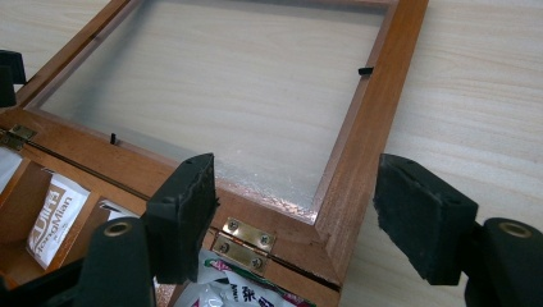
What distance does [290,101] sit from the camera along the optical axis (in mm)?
195

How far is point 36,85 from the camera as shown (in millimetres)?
208

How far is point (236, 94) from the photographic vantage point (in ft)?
0.69

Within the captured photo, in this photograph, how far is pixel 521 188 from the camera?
14.3 cm

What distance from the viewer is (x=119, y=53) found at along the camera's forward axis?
26.1cm

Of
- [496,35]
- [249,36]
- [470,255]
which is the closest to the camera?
[470,255]

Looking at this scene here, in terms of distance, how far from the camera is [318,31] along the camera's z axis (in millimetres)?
210

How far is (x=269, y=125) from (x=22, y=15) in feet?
1.16

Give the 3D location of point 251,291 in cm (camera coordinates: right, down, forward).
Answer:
(-0.8, 5.7, 11.5)

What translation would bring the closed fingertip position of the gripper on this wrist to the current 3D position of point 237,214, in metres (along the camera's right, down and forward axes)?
(-0.024, 0.021, 0.013)

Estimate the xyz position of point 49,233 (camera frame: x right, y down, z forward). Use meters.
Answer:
(-0.135, 0.049, 0.168)

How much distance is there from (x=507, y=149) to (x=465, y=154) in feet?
0.07

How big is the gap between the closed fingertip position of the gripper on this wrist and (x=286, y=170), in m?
0.07

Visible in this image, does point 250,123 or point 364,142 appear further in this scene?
point 250,123

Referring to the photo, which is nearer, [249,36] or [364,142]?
[364,142]

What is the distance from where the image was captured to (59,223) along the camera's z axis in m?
0.17

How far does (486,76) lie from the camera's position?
0.547ft

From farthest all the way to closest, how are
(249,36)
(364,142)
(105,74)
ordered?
(105,74) > (249,36) > (364,142)

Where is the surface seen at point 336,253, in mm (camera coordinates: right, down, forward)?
(26, 40, 110)

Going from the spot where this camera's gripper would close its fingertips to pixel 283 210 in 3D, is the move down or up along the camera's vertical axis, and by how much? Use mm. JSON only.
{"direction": "down", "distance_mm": 19}

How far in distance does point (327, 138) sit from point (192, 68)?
0.421ft

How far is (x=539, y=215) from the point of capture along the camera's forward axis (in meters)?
0.14

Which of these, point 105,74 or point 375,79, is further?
point 105,74

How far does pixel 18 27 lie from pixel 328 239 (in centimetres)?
41.9

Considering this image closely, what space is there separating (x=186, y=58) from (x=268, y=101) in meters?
0.09

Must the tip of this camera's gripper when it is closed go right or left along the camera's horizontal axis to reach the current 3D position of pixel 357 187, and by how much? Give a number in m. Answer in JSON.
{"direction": "right", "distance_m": 0.029}

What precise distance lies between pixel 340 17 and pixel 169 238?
7.99 inches
